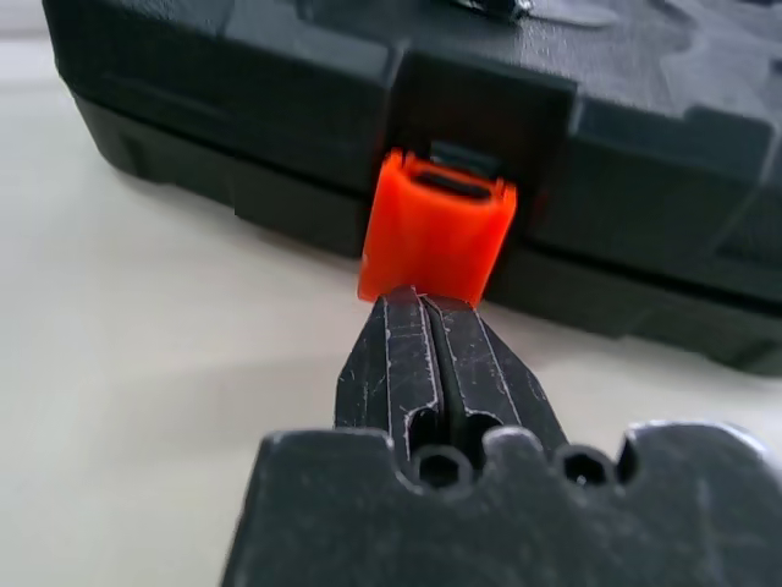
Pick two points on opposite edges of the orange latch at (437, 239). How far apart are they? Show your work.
Actual span ≈ 2.9 cm
Endpoints: (369, 221), (498, 256)
Apparent span = √((498 − 369)² + (256 − 221)²) = 134 px
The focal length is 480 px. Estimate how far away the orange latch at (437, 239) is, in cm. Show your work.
Depth = focal length × actual span / apparent span = 480 × 2.9 / 134 = 10.4 cm
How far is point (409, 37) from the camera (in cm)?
10.6
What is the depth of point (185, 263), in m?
0.137
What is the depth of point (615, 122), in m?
0.097
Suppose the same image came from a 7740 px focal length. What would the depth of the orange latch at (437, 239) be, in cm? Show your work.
Depth = focal length × actual span / apparent span = 7740 × 2.9 / 134 = 167.5 cm
